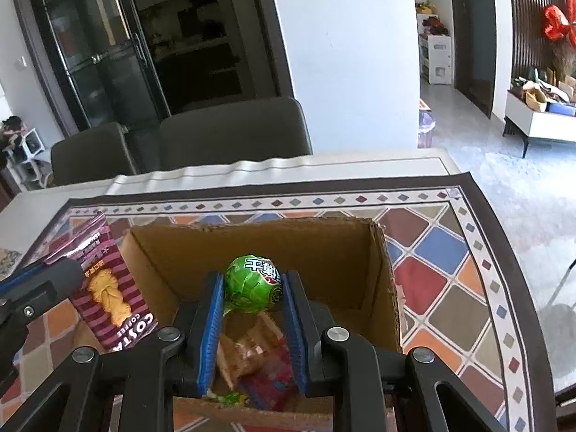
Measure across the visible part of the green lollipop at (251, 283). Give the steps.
True size ≈ 2.5 cm
Endpoints: (251, 255), (253, 312)
Apparent size = √((253 − 251)² + (312 − 255)²) = 57 px
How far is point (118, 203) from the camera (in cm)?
62.7
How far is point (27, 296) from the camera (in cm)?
9.1
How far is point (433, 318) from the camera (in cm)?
26.6
